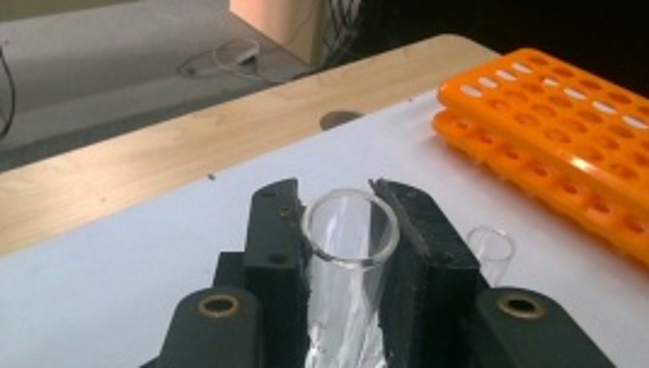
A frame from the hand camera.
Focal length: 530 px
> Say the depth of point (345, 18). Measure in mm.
approx. 1823 millimetres
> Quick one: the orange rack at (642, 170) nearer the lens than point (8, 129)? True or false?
true
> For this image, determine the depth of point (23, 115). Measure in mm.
approx. 1546 millimetres
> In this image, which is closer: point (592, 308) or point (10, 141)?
point (592, 308)
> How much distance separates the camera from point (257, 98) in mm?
approx. 475 millimetres
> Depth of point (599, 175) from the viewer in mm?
approx. 327 millimetres
